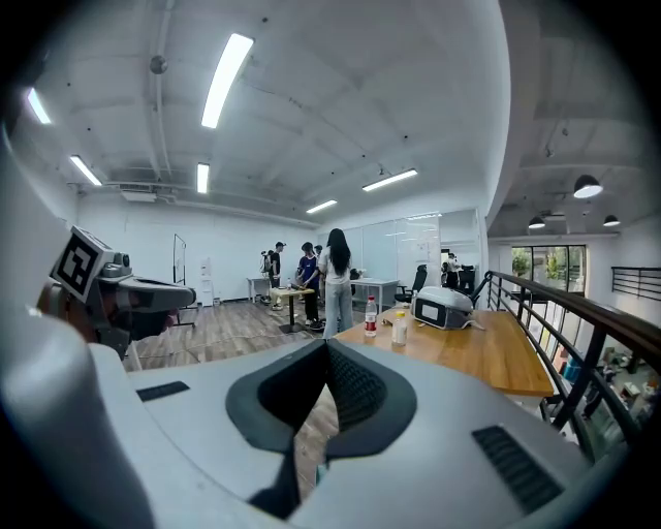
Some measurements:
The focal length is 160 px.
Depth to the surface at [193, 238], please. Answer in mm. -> 3565 mm
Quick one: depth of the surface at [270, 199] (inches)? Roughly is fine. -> 180 in
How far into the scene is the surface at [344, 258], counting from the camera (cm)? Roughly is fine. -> 194 cm
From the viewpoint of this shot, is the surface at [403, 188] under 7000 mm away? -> yes
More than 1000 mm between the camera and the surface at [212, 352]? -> yes
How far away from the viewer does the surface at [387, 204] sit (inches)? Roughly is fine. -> 162 in
